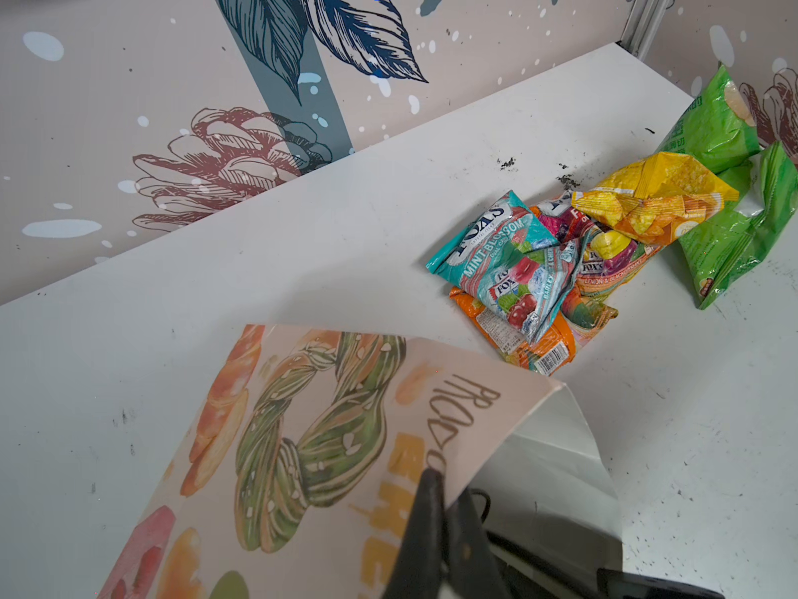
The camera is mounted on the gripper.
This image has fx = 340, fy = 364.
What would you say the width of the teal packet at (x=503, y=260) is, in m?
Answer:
It measures about 0.126 m.
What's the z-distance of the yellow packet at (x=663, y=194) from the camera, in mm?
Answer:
That's 339 mm.
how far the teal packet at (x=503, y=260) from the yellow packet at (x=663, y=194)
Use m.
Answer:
0.170 m
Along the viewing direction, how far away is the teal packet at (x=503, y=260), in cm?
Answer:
The camera is 35.2 cm from the teal packet at (x=503, y=260).
